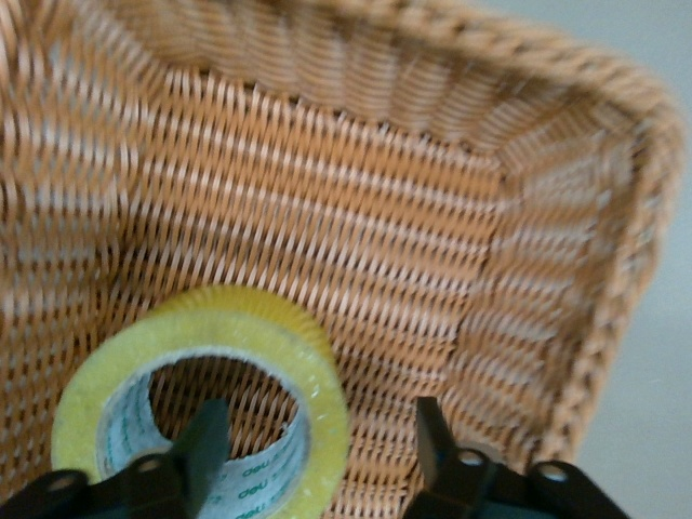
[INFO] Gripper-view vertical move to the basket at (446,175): up
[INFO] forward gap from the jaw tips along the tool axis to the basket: 4.1 cm
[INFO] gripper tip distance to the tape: 8.4 cm
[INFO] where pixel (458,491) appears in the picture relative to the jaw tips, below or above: below
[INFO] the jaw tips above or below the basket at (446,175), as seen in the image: below
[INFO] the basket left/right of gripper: right
